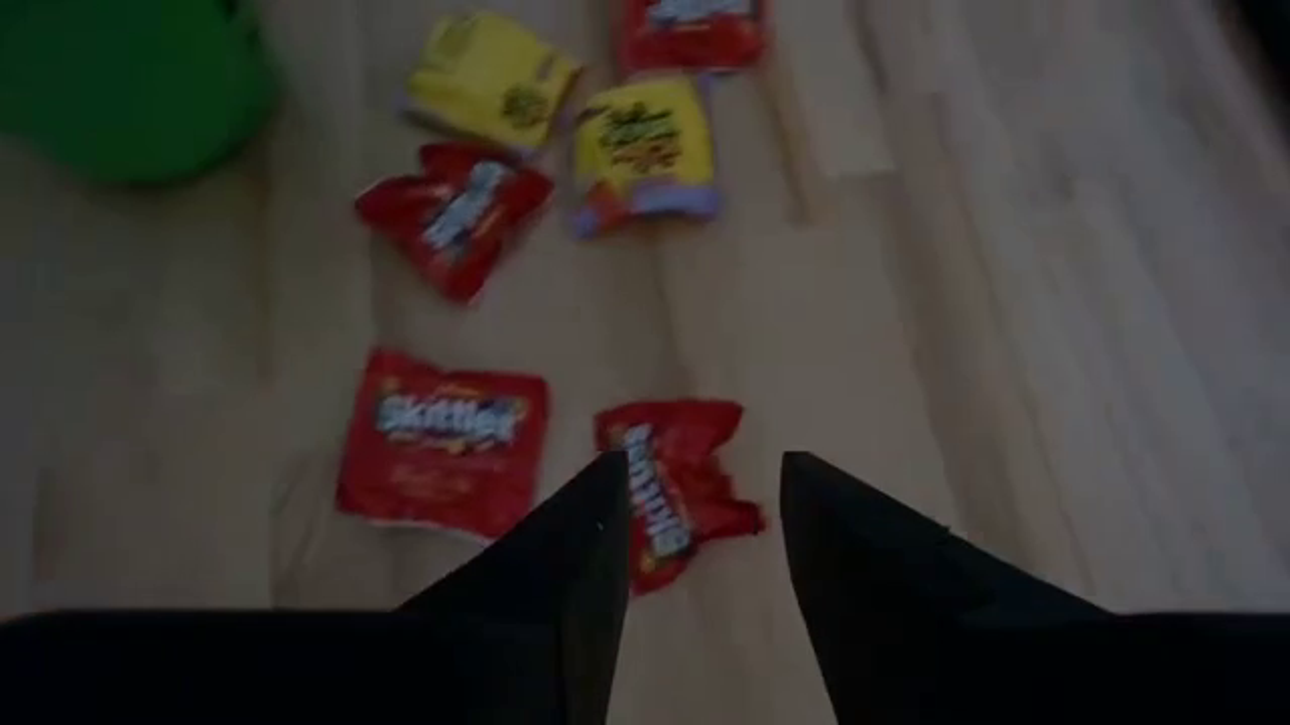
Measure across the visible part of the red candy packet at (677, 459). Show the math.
Real span ≈ 6.1 cm
Edges: (663, 402), (699, 546)
Span in pixels = √((699 − 663)² + (546 − 402)²) = 148 px
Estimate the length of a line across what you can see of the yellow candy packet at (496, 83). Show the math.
Real span ≈ 7.4 cm
Edges: (426, 50), (557, 112)
Span in pixels = √((557 − 426)² + (112 − 50)²) = 145 px
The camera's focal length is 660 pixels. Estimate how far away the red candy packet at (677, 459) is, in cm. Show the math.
Depth = focal length × real span ÷ span in pixels = 660 × 6.1 ÷ 148 = 27.2 cm
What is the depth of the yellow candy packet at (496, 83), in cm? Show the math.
Depth = focal length × real span ÷ span in pixels = 660 × 7.4 ÷ 145 = 33.7 cm
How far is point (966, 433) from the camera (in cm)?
30.6
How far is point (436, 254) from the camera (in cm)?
30.1
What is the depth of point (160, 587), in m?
0.26
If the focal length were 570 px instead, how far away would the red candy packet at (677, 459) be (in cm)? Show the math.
Depth = focal length × real span ÷ span in pixels = 570 × 6.1 ÷ 148 = 23.5 cm
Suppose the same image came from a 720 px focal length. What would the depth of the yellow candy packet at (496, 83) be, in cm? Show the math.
Depth = focal length × real span ÷ span in pixels = 720 × 7.4 ÷ 145 = 36.7 cm
